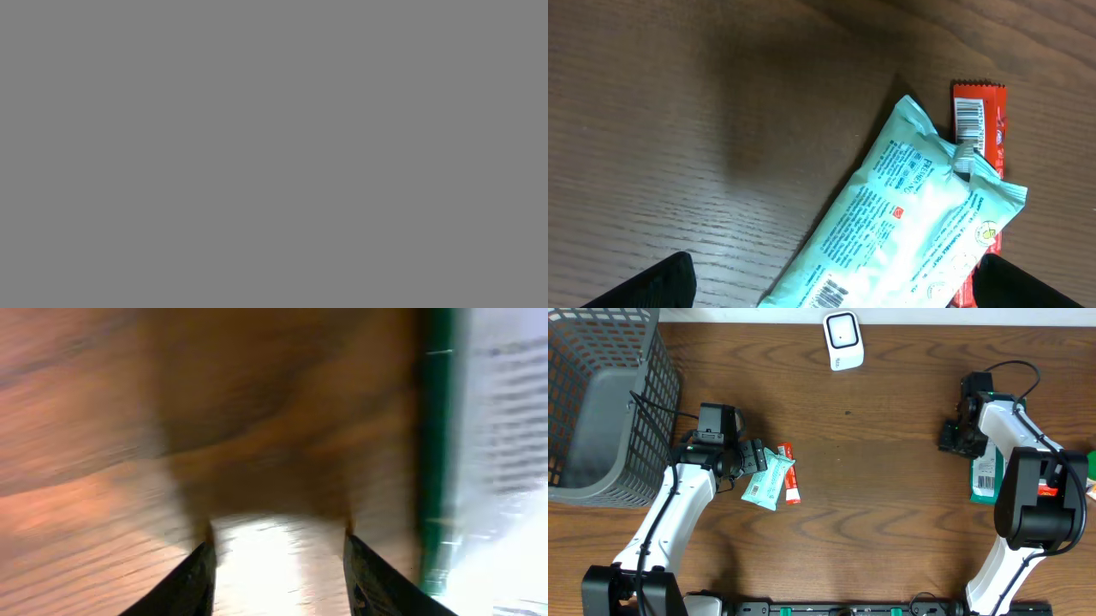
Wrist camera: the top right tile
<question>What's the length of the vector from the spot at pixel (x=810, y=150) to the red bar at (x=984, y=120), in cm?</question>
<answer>9.4 centimetres.</answer>
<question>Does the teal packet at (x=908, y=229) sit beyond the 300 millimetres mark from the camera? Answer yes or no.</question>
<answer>No.</answer>
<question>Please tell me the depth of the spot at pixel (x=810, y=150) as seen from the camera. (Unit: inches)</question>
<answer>7.0 inches.</answer>
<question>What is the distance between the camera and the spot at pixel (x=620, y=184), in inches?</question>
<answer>6.7 inches.</answer>
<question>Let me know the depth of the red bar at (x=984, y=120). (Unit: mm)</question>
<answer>179 millimetres.</answer>
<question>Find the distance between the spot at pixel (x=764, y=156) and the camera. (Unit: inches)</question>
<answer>6.9 inches.</answer>
